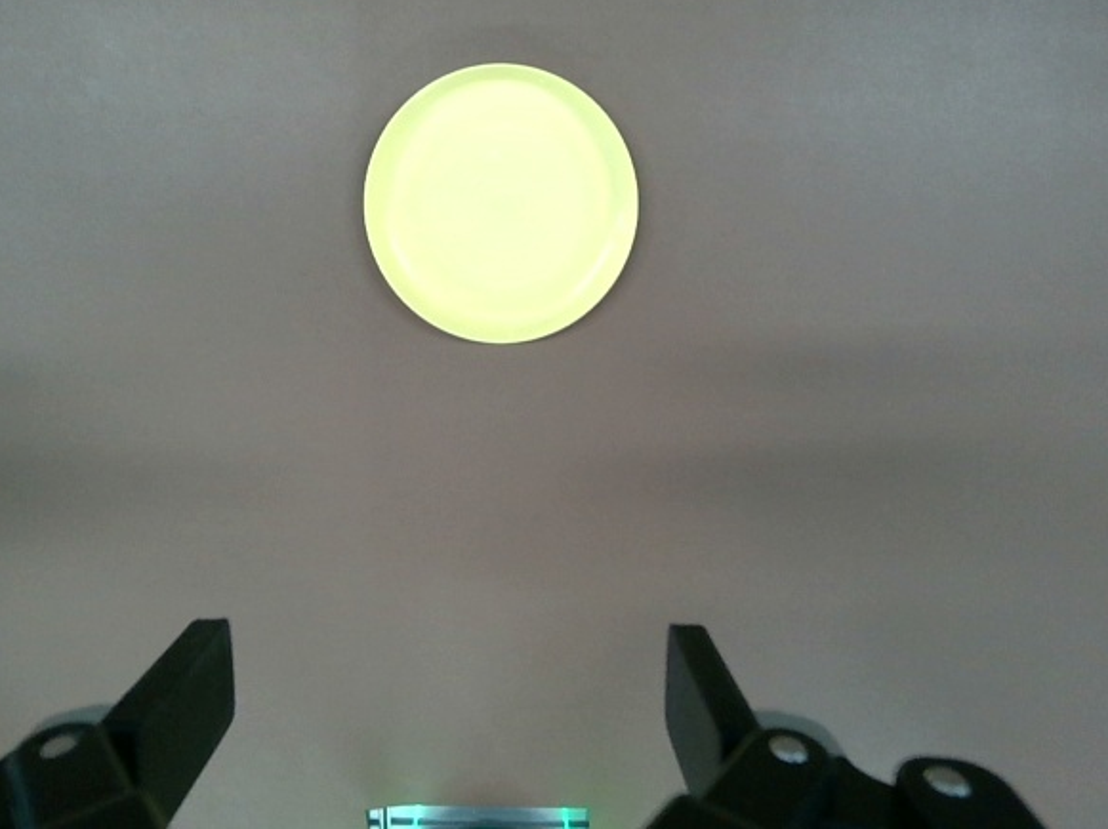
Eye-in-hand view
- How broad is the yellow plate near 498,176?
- Probably around 18.5 cm.
